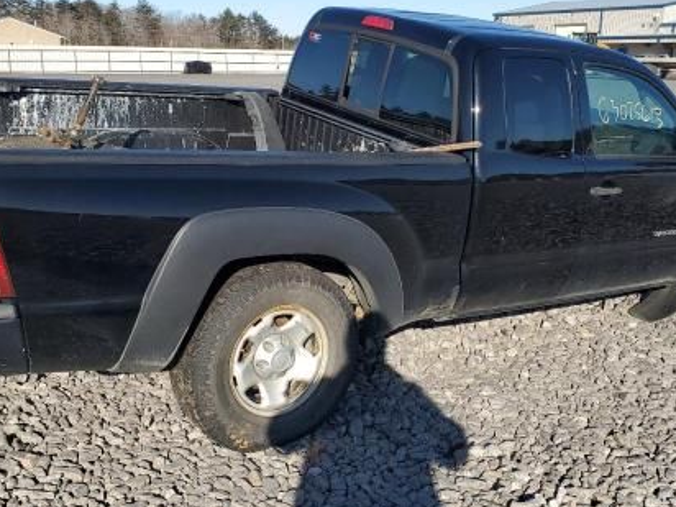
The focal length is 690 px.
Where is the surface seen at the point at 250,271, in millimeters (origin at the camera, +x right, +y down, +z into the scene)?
(-372, 76, 2912)

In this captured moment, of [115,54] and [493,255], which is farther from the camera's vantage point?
[115,54]

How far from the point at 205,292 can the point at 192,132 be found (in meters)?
2.24

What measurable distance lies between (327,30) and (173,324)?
2.51 metres

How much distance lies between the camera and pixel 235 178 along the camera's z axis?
272cm

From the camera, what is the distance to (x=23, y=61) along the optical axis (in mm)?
44400

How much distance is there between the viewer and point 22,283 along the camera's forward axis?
2.45m

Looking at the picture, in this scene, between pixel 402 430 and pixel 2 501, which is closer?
pixel 2 501

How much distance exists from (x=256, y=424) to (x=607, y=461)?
1.63 m

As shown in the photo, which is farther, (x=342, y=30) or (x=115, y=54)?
(x=115, y=54)

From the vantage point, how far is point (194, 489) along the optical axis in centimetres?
287

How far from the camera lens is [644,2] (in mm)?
67097

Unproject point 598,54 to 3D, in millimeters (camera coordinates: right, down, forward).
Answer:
(1437, -1099, 3790)

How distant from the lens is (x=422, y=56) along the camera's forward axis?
11.9ft

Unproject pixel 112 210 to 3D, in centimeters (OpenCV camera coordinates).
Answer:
(-82, -16, 250)

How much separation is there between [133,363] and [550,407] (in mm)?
2183

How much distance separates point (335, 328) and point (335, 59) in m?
1.97

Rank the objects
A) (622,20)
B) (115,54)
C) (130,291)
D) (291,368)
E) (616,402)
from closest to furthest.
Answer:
(130,291) < (291,368) < (616,402) < (115,54) < (622,20)

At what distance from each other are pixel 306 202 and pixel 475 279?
1100mm

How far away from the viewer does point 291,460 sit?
311cm

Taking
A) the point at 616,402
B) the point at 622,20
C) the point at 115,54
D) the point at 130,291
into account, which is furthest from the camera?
the point at 622,20

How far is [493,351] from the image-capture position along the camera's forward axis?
169 inches

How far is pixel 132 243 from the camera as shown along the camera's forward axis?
2.56 metres
